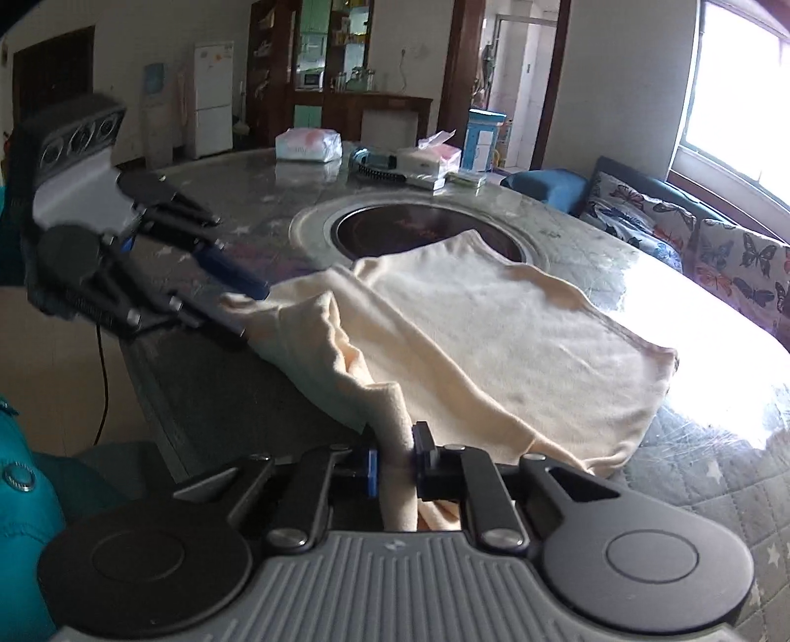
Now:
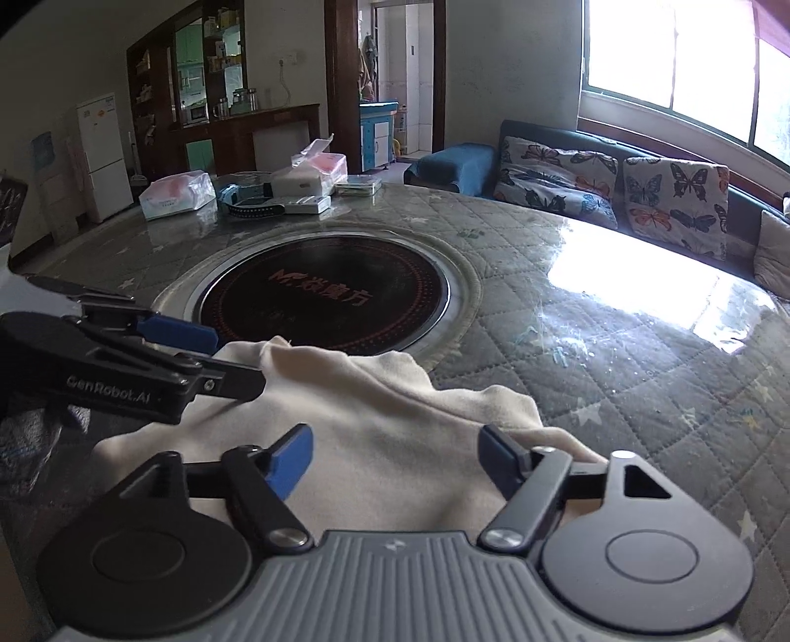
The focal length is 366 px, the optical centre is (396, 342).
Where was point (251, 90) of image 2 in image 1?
[370, 71]
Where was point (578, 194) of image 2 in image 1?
[653, 241]
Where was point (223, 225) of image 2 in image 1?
[350, 178]
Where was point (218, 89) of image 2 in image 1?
[337, 62]
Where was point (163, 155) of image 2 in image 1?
[267, 111]
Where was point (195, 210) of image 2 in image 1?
[324, 162]
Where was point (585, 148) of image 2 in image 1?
[670, 200]
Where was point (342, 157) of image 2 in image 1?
[458, 151]
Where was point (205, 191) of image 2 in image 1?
[335, 149]
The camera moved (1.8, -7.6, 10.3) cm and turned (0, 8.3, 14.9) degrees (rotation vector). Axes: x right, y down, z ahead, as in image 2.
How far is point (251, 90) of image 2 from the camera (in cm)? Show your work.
In image 1: (370, 71)
Lens distortion: too large to triangulate
Estimated depth ~ 220.1 cm
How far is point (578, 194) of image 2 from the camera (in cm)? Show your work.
In image 1: (653, 241)
Lens distortion: too large to triangulate
Estimated depth ~ 142.5 cm
